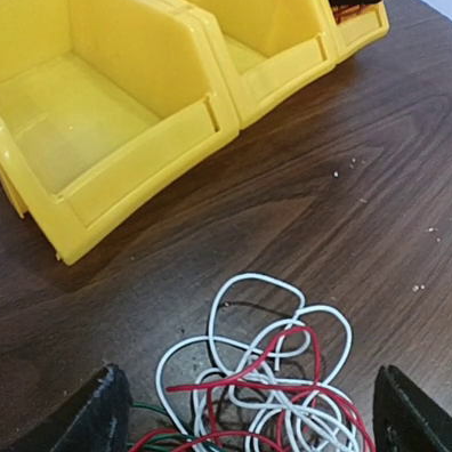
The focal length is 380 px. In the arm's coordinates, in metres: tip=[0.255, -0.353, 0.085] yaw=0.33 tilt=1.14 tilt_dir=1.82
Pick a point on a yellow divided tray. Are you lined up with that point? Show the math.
Yellow divided tray: at (104, 70)
Where the gripper would land if lowered straight down: (219, 417)
Gap right in the picture ≈ -0.099 m
Gap up in the picture ≈ 0.211 m
Picture right, in the arm's axes = (cos(yaw), sin(yaw)) = (cos(0.33), sin(0.33)) = (0.946, 0.324)
Picture up, in the arm's axes = (-sin(yaw), cos(yaw)) = (-0.324, 0.946)
Move = gap right × picture right + gap up × picture up = -0.099 × (0.946, 0.324) + 0.211 × (-0.324, 0.946) = (-0.162, 0.168) m
Target = tip + move = (0.255, -0.353) + (-0.162, 0.168) = (0.093, -0.185) m
Distance to move = √((-0.162)² + 0.168²) = 0.233 m
Lined up (within 0.02 m)? 0.233 ≥ 0.02, so no
